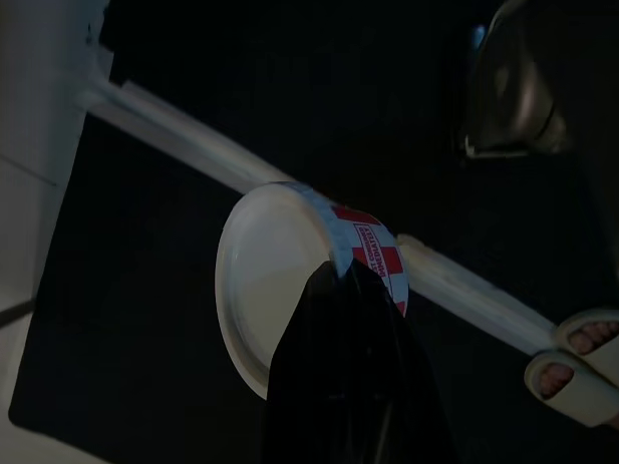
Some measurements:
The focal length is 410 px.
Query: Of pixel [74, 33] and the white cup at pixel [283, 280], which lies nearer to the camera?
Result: the white cup at pixel [283, 280]
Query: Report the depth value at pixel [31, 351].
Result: approximately 752 mm
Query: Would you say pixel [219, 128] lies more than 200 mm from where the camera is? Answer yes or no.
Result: yes
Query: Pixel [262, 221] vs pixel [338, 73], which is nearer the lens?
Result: pixel [262, 221]
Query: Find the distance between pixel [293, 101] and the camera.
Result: approximately 477 mm
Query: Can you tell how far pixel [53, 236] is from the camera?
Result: approximately 637 mm
